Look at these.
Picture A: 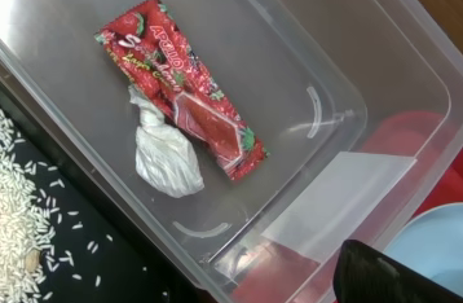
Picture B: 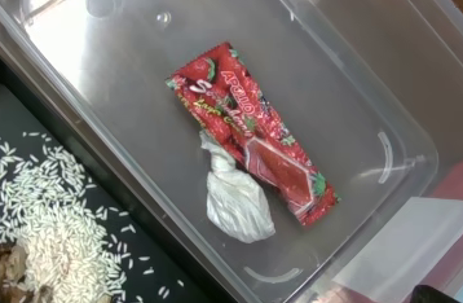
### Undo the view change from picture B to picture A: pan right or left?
left

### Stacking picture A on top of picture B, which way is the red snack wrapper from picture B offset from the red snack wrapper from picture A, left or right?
right

